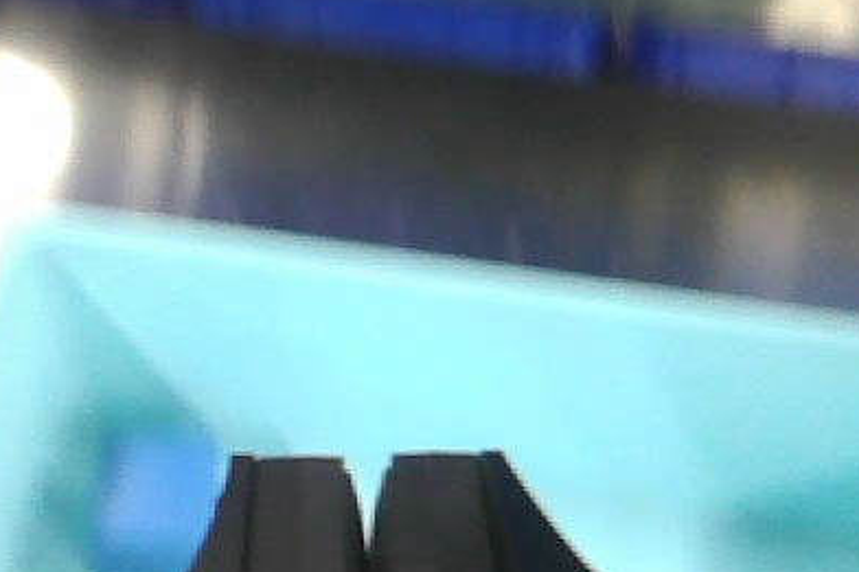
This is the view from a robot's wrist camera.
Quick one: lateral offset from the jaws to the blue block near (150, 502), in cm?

Left: 6.2cm.

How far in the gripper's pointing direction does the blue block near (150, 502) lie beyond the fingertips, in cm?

17.1cm.

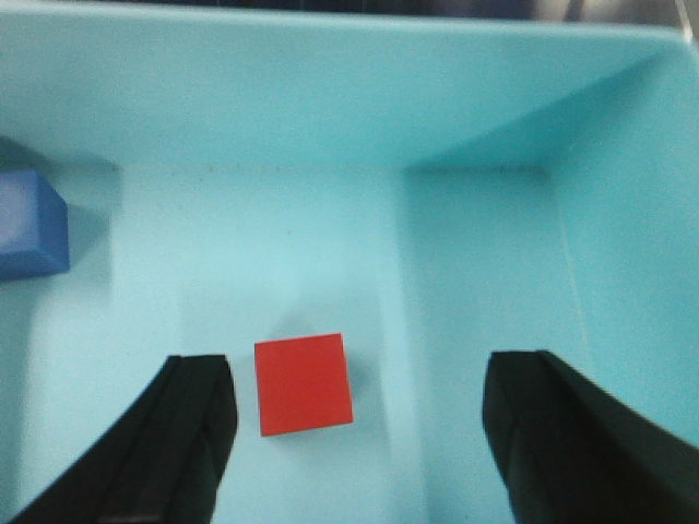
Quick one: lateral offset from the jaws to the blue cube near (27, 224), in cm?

Left: 12.8cm.

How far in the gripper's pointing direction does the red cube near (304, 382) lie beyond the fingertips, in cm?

7.3cm.

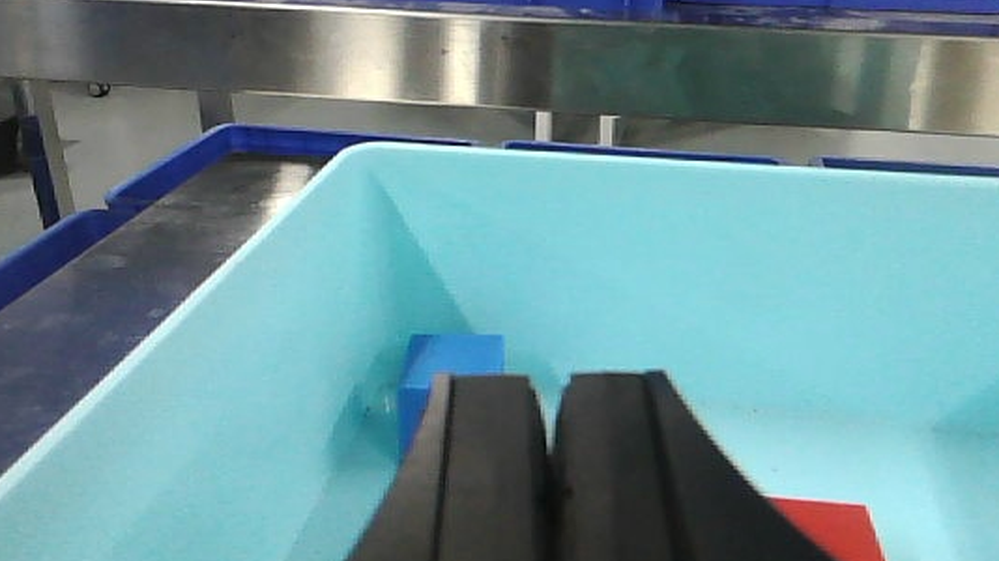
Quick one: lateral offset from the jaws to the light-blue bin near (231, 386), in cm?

Left: 8.7cm.

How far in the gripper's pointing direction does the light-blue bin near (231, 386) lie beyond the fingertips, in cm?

11.9cm.

